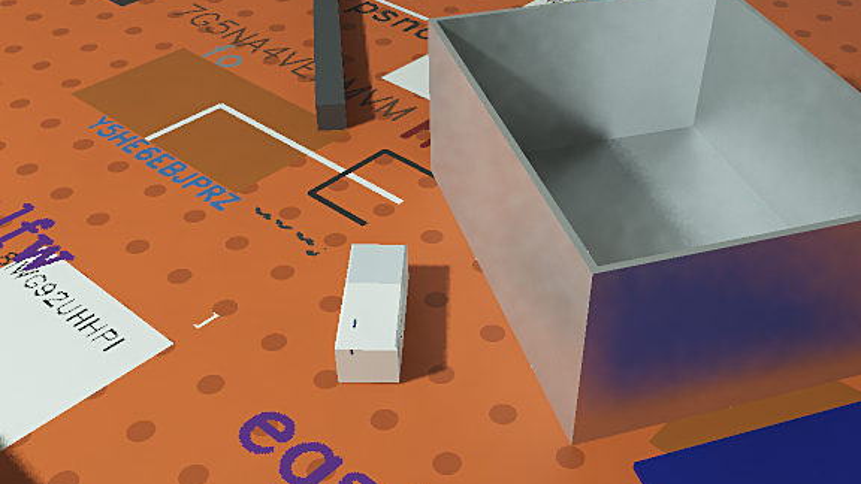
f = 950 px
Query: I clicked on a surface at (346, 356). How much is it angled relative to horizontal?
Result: 88 deg.
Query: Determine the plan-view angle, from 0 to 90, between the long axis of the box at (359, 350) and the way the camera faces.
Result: 3 deg.
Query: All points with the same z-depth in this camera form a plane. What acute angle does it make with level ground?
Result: 52 deg.
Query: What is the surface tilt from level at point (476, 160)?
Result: 90 deg.
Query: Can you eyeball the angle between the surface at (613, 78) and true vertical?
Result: 0 deg.
